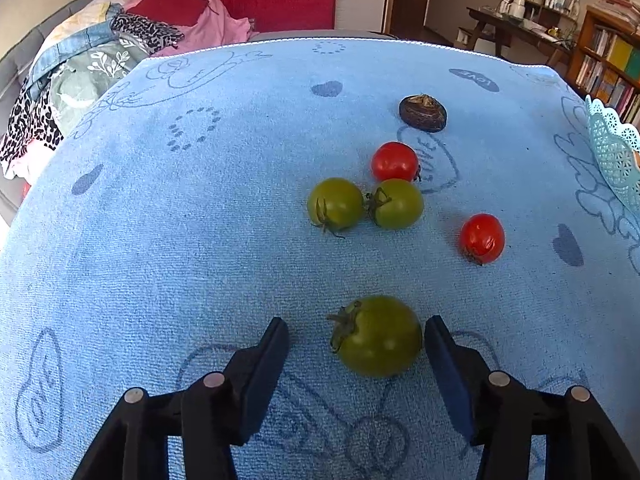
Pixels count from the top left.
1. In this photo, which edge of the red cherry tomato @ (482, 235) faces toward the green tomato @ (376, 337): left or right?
left
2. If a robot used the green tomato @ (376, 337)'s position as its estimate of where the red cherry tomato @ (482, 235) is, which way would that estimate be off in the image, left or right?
left
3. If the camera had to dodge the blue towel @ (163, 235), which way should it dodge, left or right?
right
